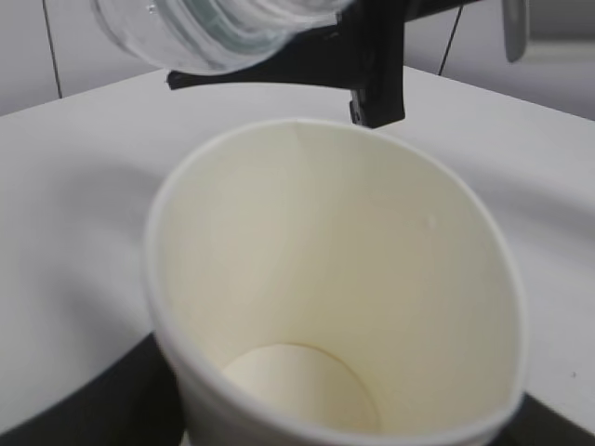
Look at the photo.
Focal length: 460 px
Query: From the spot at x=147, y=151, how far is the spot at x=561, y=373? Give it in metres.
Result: 0.302
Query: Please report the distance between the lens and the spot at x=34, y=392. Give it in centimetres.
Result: 18.2
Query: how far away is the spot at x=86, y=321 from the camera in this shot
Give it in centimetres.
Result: 21.4
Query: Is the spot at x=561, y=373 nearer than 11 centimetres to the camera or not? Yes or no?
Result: No
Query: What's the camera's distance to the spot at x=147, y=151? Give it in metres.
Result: 0.352
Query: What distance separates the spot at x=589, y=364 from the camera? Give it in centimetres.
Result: 23.2
